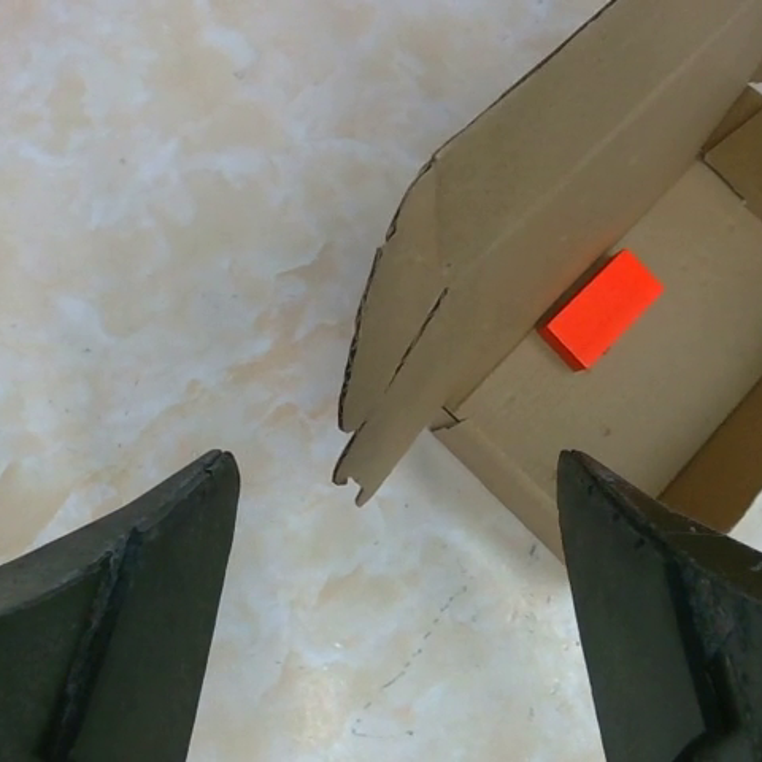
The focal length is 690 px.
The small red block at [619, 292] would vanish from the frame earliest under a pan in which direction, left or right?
Left.

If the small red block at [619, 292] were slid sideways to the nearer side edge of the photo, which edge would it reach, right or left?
Right.

